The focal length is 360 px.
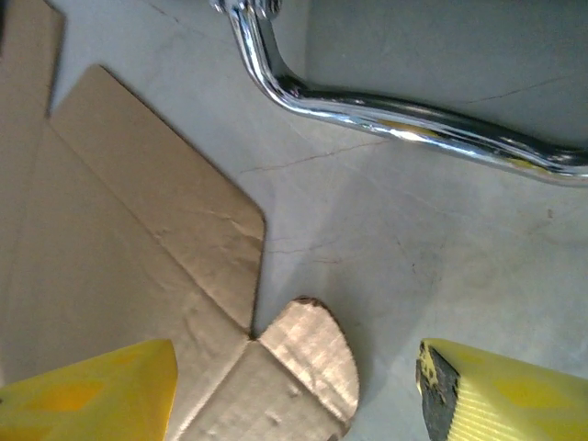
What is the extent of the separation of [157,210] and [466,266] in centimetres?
12.8

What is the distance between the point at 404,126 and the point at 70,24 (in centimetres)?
16.5

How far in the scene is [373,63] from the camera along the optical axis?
10.6 centimetres

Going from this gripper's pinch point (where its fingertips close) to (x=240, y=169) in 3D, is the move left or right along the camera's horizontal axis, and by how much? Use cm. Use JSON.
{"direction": "left", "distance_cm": 2.0}

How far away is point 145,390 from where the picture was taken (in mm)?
77

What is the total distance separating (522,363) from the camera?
75 mm

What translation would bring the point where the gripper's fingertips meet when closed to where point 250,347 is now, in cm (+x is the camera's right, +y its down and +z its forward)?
(-1.8, 1.9, 6.1)

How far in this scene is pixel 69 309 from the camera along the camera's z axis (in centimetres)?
22.2

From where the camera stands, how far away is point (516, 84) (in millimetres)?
90

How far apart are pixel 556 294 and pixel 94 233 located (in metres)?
0.202

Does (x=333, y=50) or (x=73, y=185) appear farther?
(x=73, y=185)

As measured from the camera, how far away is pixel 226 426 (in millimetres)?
173

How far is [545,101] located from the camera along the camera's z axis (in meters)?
0.088

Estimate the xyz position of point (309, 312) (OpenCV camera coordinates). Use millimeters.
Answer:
(7, 33, 132)

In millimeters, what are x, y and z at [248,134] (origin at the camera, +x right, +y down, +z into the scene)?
(-15, -32, 133)

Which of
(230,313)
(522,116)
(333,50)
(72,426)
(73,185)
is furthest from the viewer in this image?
(73,185)

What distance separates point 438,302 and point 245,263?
7.3 centimetres

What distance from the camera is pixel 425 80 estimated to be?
3.94 inches

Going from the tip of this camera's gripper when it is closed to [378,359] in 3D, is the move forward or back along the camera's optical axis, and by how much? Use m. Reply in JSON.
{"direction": "forward", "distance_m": 0.033}

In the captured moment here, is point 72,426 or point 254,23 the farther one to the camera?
point 254,23

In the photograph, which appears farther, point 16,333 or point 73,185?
point 16,333

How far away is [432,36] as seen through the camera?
95 millimetres

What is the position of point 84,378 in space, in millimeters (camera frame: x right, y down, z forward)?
(-41, 32, 72)

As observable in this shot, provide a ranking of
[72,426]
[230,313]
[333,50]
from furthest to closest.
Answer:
[230,313] → [333,50] → [72,426]

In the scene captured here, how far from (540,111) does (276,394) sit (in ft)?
0.451

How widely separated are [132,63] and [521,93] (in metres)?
0.145

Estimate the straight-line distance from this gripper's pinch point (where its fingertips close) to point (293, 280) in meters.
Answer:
0.045
